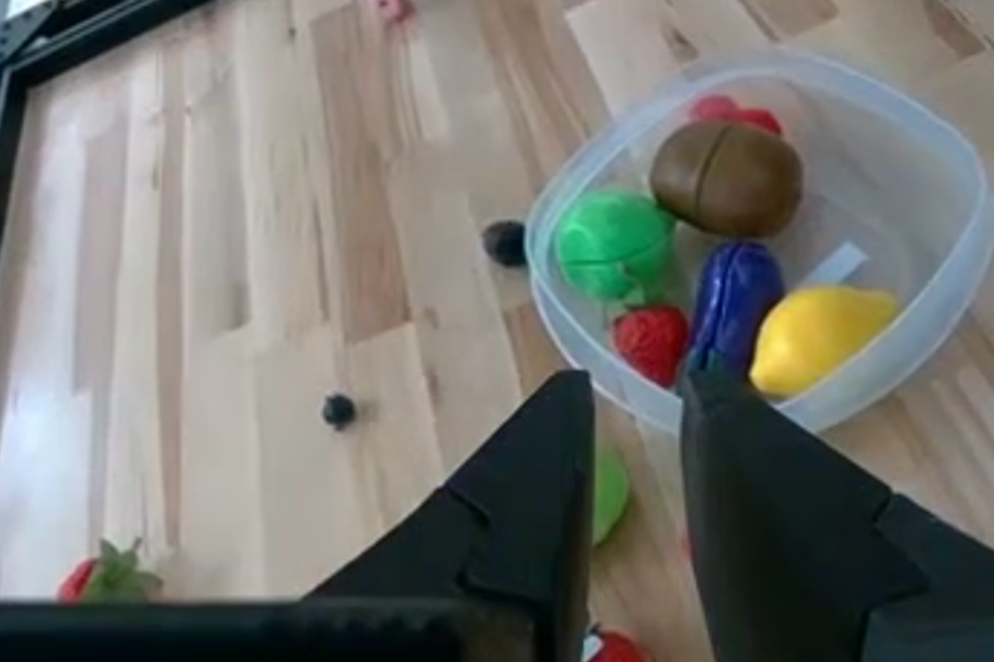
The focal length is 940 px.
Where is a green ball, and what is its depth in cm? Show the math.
Location: (614, 247)
Opposite edges: (555, 242), (671, 250)
Size in pixels = √((671 − 555)² + (250 − 242)²) = 116 px
True size ≈ 4.8 cm
Distance = focal length × true size ÷ size in pixels = 940 × 4.8 ÷ 116 = 38.9 cm
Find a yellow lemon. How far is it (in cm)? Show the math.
Location: (827, 319)
Opposite edges: (787, 295), (841, 363)
Size in pixels = √((841 − 787)² + (363 − 295)²) = 87 px
True size ≈ 3.2 cm
Distance = focal length × true size ÷ size in pixels = 940 × 3.2 ÷ 87 = 34.6 cm
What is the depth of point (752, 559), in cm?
7.9
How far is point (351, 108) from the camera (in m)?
0.58
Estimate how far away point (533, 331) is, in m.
0.44
